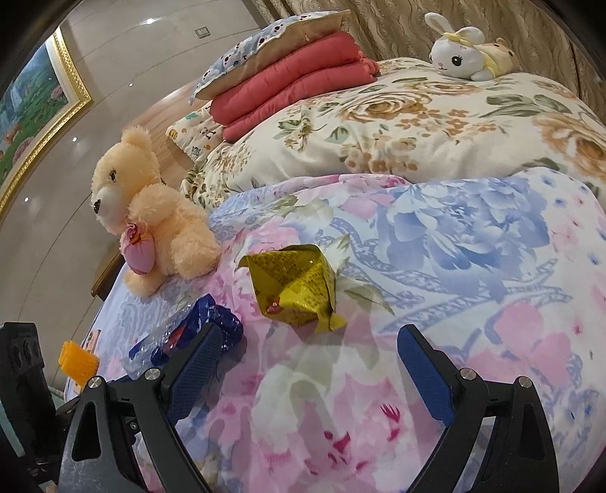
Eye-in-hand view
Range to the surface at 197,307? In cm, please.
15.1 cm

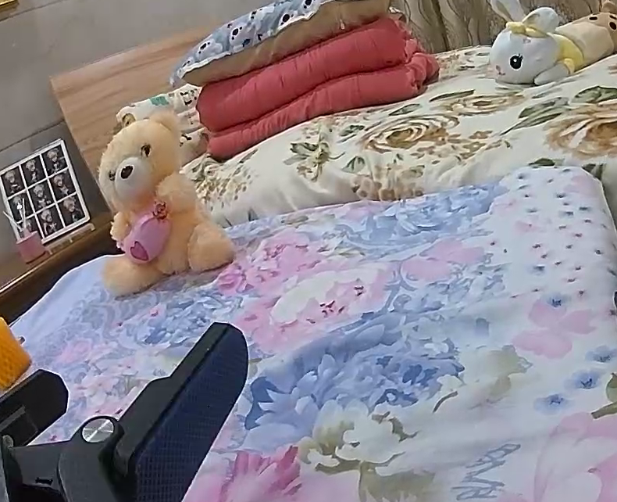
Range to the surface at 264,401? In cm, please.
32.9 cm

